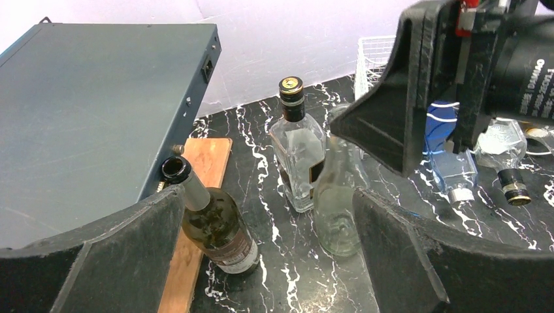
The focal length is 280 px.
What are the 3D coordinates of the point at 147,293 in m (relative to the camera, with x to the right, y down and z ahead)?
(-0.047, 0.050, 0.105)

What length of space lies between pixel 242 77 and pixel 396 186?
1.368 ft

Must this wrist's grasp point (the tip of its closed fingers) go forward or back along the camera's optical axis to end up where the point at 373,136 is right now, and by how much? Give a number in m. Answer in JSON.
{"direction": "forward", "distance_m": 0.051}

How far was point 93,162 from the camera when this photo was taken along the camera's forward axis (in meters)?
0.26

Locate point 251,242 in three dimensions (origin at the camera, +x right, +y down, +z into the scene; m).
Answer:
(-0.030, 0.125, 0.423)

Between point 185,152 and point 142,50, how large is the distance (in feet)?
1.02

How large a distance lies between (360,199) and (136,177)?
0.651 feet

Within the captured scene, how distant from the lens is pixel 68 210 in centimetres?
23.5

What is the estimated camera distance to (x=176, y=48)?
36.1 centimetres

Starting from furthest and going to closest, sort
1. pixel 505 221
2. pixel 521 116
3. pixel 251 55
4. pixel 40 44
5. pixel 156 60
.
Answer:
pixel 251 55
pixel 505 221
pixel 40 44
pixel 156 60
pixel 521 116

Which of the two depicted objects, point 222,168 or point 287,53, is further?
point 287,53

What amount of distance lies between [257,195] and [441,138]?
357 millimetres

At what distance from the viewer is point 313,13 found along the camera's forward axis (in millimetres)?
598

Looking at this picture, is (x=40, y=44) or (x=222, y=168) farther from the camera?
(x=222, y=168)

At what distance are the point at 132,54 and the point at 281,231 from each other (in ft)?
1.20

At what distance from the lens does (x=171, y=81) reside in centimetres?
32.3

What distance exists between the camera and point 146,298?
0.10 meters

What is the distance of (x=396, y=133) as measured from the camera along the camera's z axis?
18.4 centimetres

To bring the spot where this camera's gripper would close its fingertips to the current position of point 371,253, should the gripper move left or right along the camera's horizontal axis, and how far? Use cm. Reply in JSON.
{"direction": "right", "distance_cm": 4.6}

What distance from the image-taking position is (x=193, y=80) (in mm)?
329

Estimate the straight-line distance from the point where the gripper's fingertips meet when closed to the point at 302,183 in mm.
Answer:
300

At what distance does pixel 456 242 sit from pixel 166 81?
12.70 inches

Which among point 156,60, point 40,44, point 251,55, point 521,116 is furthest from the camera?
point 251,55

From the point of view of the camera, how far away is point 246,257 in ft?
1.37

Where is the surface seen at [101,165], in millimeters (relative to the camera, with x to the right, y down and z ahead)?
(-158, 6, 260)

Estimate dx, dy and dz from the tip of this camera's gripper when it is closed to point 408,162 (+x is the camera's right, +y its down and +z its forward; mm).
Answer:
(87, -16, 25)

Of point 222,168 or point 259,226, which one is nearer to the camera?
point 259,226
